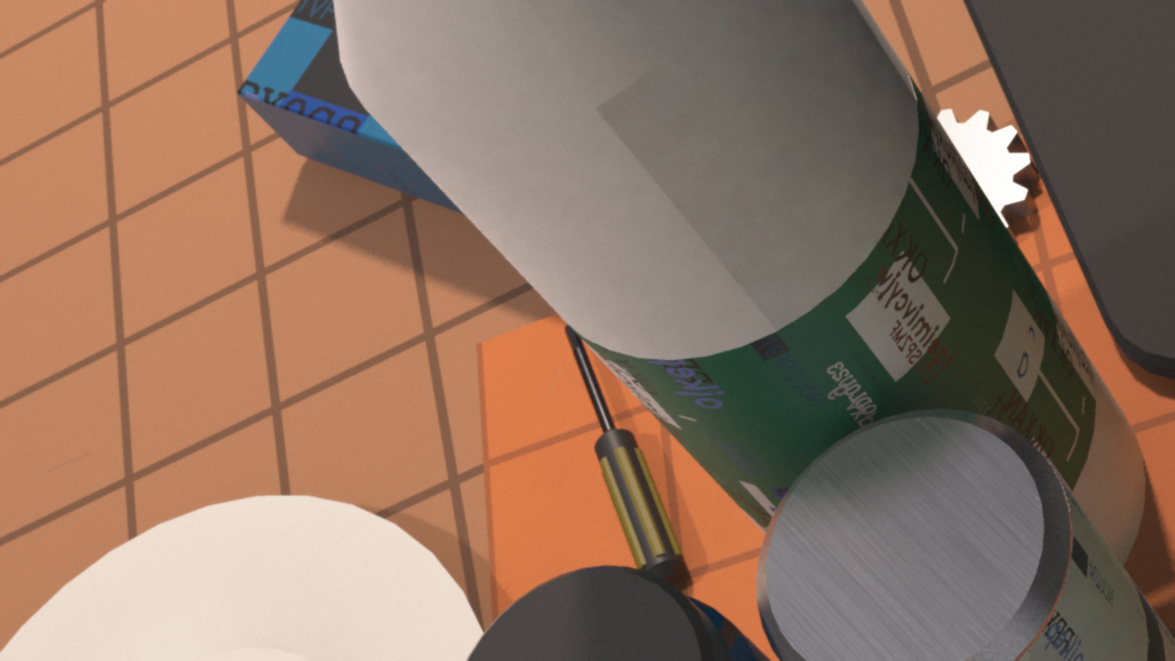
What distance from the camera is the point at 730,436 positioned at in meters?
0.504

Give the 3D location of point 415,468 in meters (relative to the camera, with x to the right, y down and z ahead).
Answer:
(-0.051, 0.041, 0.712)

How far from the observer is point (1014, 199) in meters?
0.645

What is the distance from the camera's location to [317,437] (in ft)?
2.421

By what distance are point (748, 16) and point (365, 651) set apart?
30.3cm

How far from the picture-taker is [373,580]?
0.678 m

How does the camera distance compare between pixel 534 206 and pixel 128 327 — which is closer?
pixel 534 206

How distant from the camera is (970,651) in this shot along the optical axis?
452 mm

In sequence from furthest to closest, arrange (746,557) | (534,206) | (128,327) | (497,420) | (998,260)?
1. (128,327)
2. (497,420)
3. (746,557)
4. (998,260)
5. (534,206)

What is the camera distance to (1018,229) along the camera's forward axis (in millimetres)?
649

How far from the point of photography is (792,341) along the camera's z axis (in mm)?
473

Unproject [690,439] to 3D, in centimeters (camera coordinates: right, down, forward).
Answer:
(2.2, 2.3, 51.7)

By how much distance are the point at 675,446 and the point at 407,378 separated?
0.104 m

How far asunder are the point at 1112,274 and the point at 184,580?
0.287m

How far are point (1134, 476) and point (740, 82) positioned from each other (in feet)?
0.680

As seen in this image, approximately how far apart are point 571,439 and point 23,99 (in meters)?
0.320

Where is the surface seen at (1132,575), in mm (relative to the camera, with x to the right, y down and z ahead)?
(132, 59, 581)

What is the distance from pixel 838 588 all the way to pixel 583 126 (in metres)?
0.115

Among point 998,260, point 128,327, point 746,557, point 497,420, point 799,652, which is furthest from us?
point 128,327

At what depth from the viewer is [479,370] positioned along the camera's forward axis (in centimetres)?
71.6

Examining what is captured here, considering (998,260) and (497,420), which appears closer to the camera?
(998,260)

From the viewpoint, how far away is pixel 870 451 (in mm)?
485

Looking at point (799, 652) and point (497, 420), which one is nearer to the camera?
point (799, 652)
